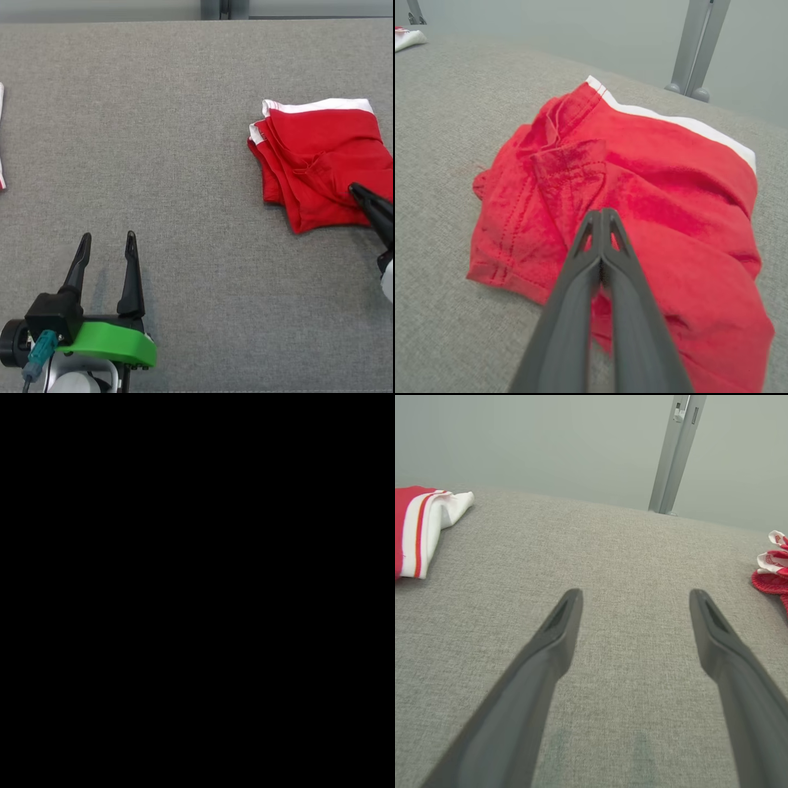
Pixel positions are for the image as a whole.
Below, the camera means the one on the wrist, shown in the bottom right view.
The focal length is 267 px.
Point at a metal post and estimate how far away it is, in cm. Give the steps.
Position in the image: (674, 455)
Opposite edges: (661, 448), (688, 455)
Apparent size = sqrt((688 - 661)^2 + (455 - 448)^2) = 28 px
Actual size: about 7.0 cm
Distance = focal length * actual size / apparent size = 267 * 7.0 / 28 = 66.8 cm
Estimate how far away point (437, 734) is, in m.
0.14
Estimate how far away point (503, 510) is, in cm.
33.1
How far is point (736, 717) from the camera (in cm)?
6.7
